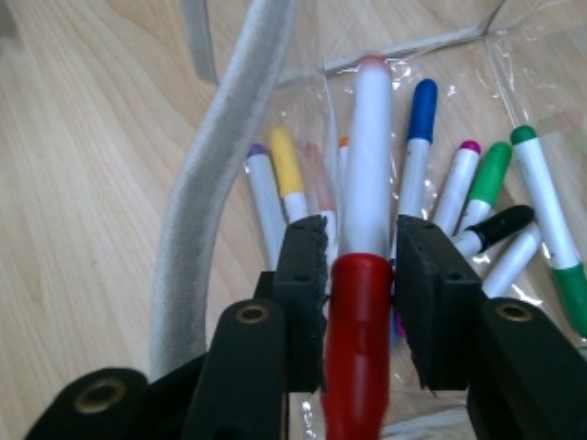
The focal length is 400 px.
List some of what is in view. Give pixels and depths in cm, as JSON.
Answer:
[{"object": "red-capped marker", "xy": [364, 228], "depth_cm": 10.7}]

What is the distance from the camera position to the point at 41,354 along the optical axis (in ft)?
0.822

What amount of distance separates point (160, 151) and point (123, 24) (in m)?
0.103

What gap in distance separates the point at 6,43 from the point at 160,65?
109 mm

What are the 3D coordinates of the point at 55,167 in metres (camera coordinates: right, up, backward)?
(-0.156, 0.034, -0.275)

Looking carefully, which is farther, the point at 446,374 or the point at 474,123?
the point at 474,123

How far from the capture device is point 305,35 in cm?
28.6

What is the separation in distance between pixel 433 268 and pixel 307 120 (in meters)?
0.211

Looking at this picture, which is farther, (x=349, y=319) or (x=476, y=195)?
(x=476, y=195)

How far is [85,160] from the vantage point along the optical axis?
27.6 centimetres

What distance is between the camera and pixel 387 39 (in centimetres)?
28.6

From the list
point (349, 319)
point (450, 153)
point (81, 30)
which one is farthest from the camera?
point (81, 30)

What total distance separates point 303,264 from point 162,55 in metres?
0.261

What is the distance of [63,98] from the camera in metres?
0.286

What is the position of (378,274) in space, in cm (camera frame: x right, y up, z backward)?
(2.1, -1.3, -9.6)

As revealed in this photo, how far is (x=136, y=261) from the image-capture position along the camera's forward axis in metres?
0.260

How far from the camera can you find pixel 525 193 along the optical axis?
25.8cm

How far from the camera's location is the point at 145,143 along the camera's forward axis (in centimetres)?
27.6
